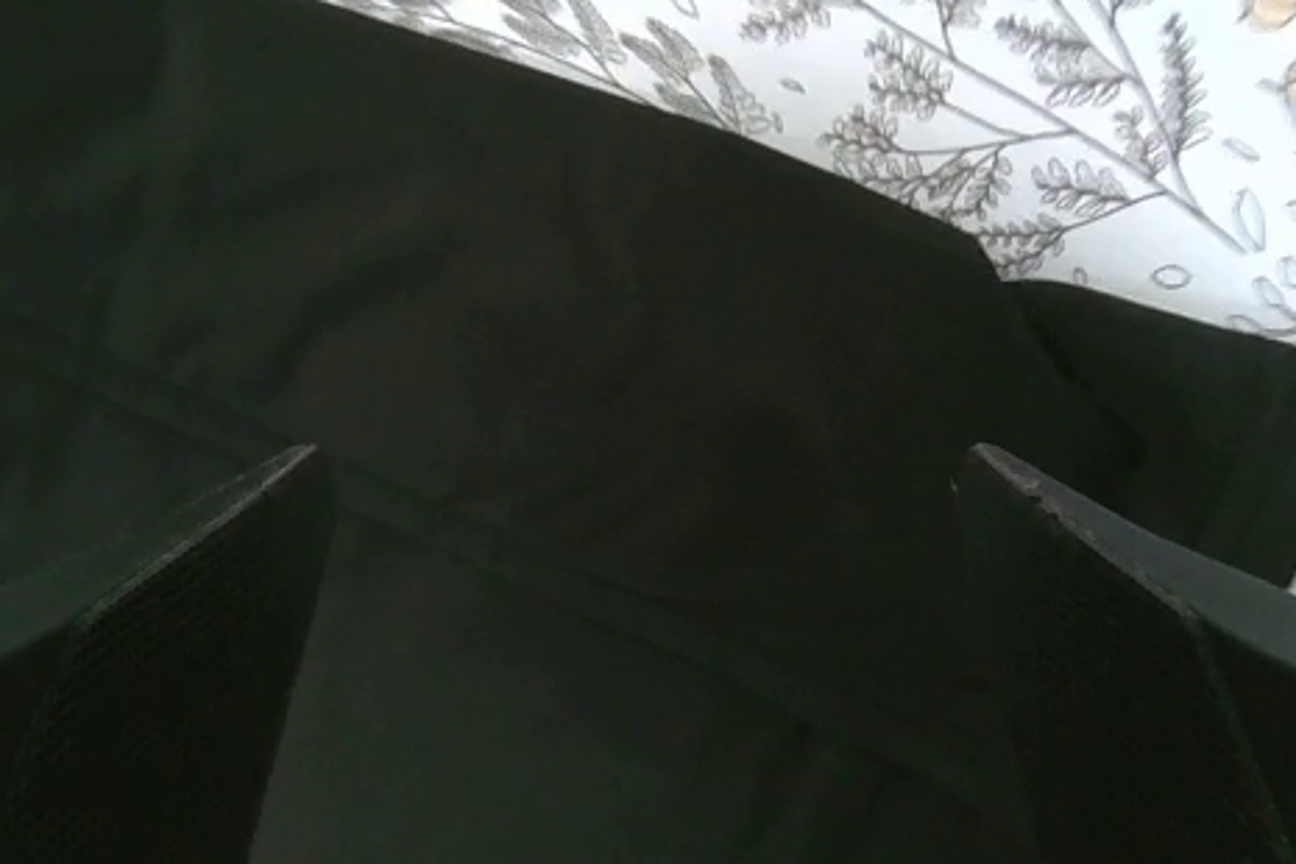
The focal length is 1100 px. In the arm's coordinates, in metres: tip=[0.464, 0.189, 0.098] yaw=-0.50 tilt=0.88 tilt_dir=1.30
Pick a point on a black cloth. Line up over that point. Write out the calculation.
Black cloth: pixel (642, 709)
Going straight down, the gripper lands at: (754, 413)
Gap right in the image ~ -0.025 m
Gap up in the image ~ -0.065 m
Image right, in the arm's axes = (cos(yaw), sin(yaw)) = (cos(-0.50), sin(-0.50)) = (0.878, -0.479)
Image up, in the arm's axes = (-sin(yaw), cos(yaw)) = (0.479, 0.878)
Move = gap right * image right + gap up * image up = -0.025 * (0.878, -0.479) + (-0.065) * (0.479, 0.878) = (-0.053, -0.045) m
Target = tip + move = (0.464, 0.189) + (-0.053, -0.045) = (0.411, 0.144) m
Distance to move = sqrt((-0.053)**2 + (-0.045)**2) = 0.070 m
Lined up before moving (within 0.02 m)? 0.070 >= 0.02, so no
